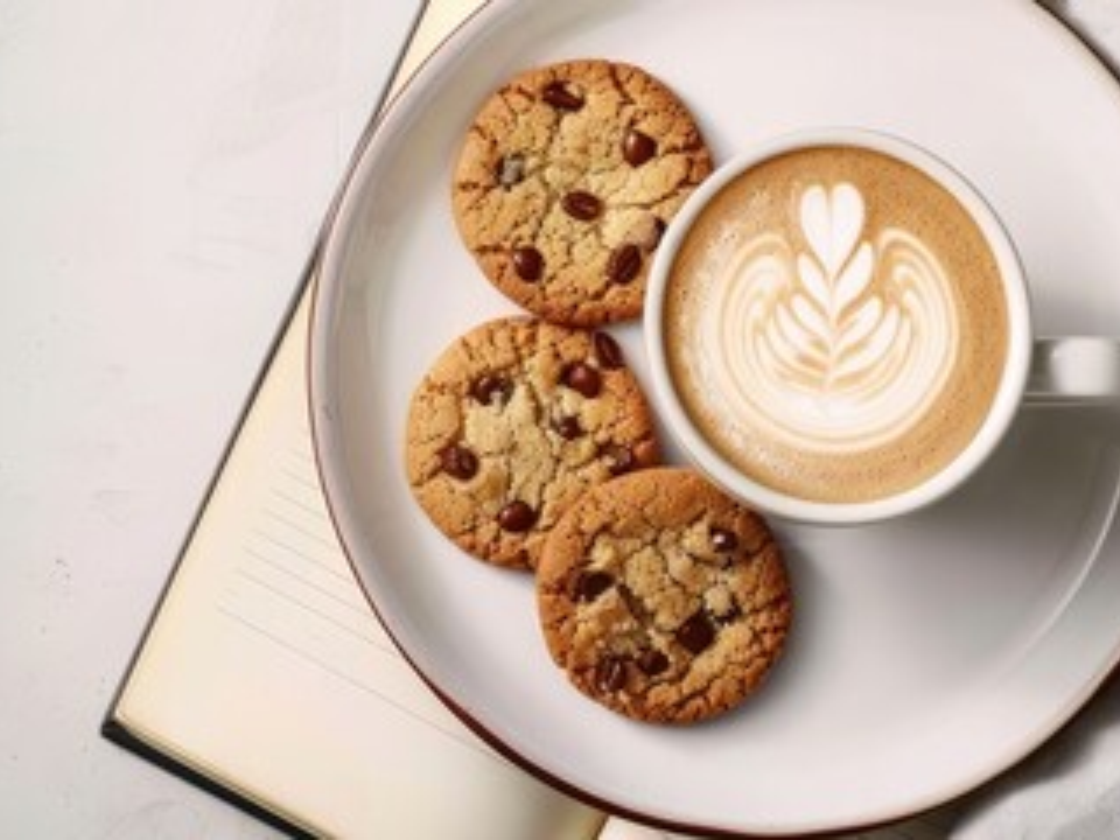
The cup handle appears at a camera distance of 0.672 metres.
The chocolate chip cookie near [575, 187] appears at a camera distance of 0.767 metres.
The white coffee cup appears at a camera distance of 0.699 metres.
